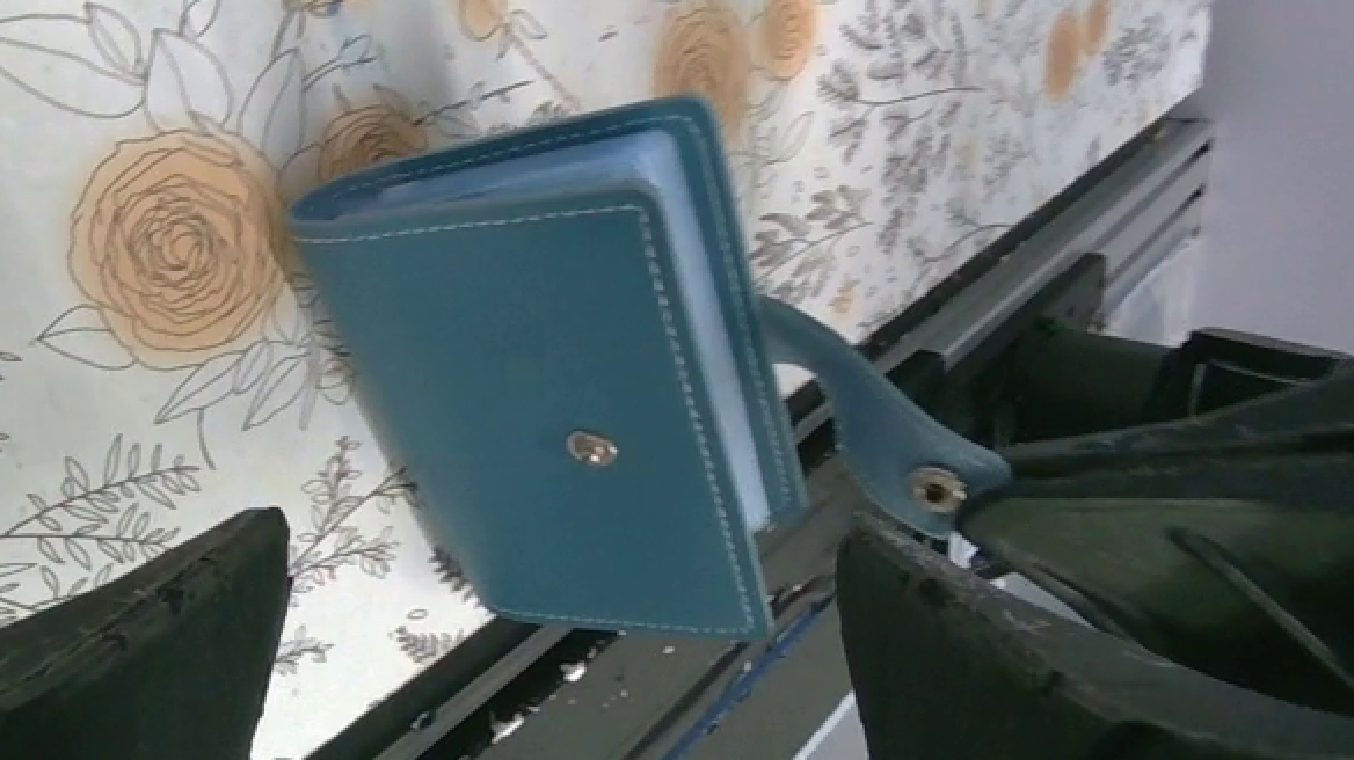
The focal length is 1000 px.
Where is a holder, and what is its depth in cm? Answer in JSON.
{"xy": [569, 388], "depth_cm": 17.2}
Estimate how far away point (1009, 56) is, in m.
0.395
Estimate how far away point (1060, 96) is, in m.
0.445
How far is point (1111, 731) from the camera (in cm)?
7.3
